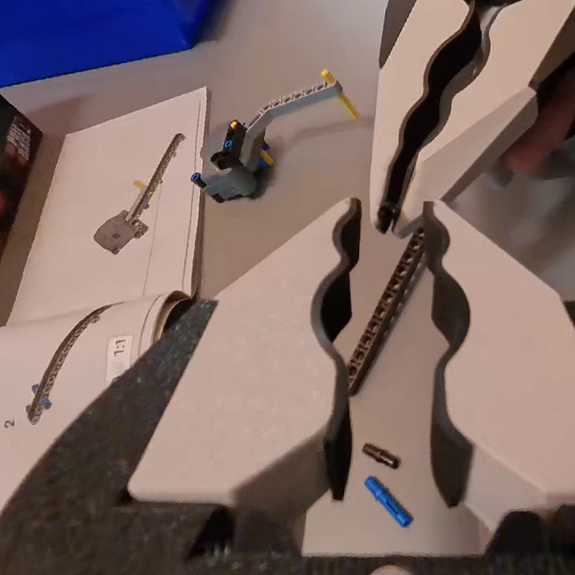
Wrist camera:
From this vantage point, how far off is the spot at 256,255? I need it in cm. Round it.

31

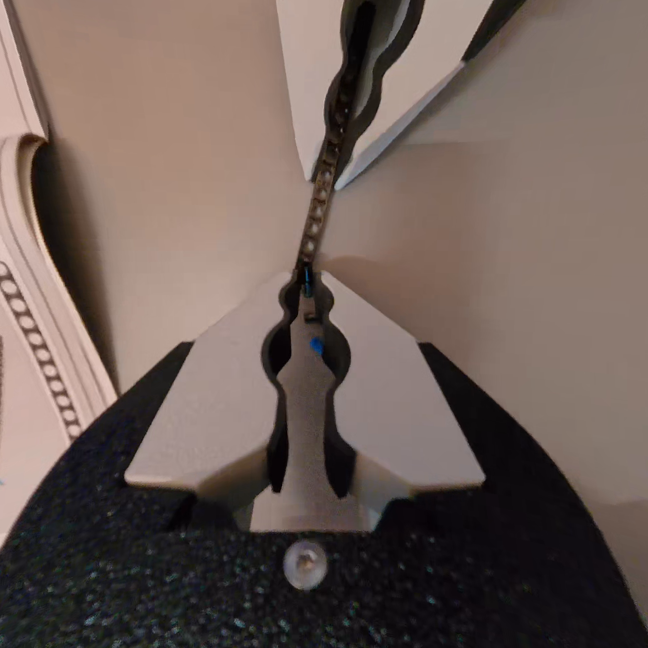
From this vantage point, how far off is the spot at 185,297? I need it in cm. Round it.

17

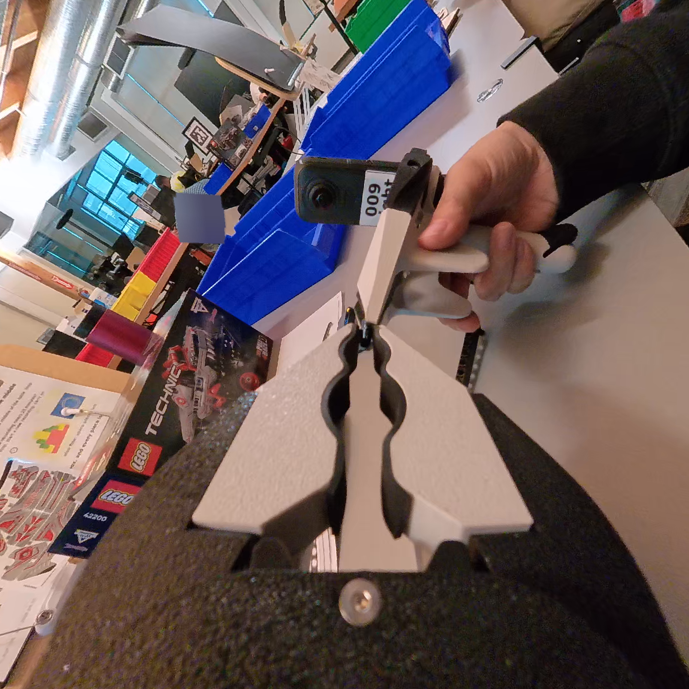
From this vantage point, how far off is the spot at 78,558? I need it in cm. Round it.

34

